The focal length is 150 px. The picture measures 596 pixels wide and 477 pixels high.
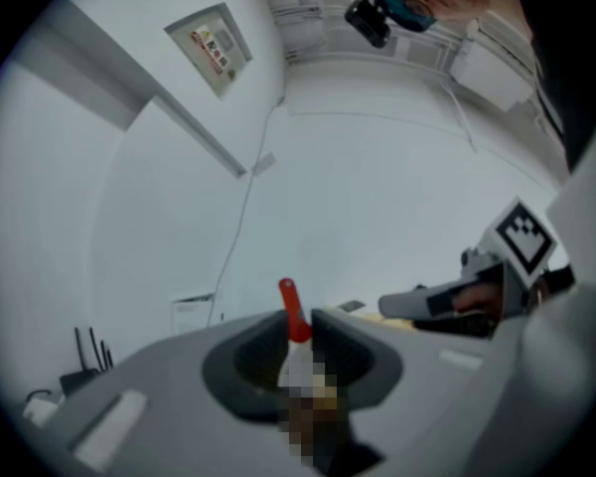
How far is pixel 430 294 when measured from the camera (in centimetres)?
9.7

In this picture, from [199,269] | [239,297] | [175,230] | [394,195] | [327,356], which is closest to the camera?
[327,356]

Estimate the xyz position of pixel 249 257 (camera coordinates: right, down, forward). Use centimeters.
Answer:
(-30.2, 12.2, 91.0)

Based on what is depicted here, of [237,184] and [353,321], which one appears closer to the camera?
[353,321]

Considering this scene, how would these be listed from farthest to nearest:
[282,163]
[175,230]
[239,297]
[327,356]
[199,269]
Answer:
[282,163] → [239,297] → [199,269] → [175,230] → [327,356]

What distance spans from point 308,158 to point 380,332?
105.0 cm

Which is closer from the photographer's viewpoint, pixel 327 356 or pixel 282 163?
pixel 327 356

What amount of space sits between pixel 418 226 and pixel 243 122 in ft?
3.925

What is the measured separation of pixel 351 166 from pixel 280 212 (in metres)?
0.537

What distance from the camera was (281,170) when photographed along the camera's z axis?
96.0cm

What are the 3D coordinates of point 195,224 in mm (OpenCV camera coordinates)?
(-487, -67, 625)

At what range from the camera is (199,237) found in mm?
659

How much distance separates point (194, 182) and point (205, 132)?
23.6 cm

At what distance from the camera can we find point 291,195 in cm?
91.8

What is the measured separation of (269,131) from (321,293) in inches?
44.33

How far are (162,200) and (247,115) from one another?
71.0 centimetres

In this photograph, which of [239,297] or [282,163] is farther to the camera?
[282,163]

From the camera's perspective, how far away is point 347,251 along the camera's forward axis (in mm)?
803

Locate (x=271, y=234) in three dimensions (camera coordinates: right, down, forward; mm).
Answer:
(-161, -27, 906)

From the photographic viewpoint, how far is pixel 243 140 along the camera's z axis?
769 mm

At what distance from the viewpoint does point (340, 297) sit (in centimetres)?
77.3

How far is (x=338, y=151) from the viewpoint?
2.950ft

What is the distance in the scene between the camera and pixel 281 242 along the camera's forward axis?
34.85 inches
